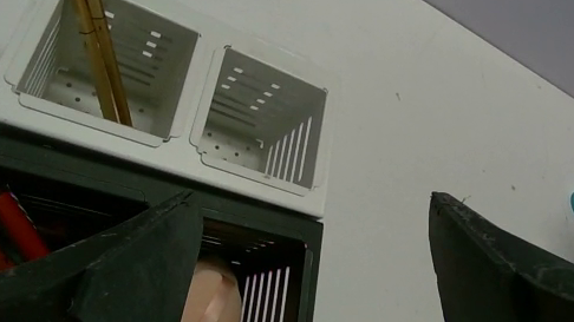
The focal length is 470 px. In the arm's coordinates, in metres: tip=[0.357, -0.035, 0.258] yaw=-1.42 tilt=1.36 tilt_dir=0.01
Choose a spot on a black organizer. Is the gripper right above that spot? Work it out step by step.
Black organizer: at (74, 192)
Spot straight below the gripper: (140, 290)
Error right in the picture: about -0.061 m
Error up in the picture: about 0.029 m
Picture right, in the arm's axes = (cos(yaw), sin(yaw)) = (cos(-1.42), sin(-1.42)) = (0.150, -0.989)
Picture up, in the arm's axes = (-sin(yaw), cos(yaw)) = (0.989, 0.150)
Move = error right * picture right + error up * picture up = -0.061 * (0.150, -0.989) + 0.029 * (0.989, 0.150) = (0.020, 0.065) m
Target = tip + move = (0.357, -0.035) + (0.020, 0.065) = (0.377, 0.030) m
Distance to move = sqrt(0.020^2 + 0.065^2) = 0.068 m
Lined up (within 0.02 m)? 0.068 >= 0.02, so no
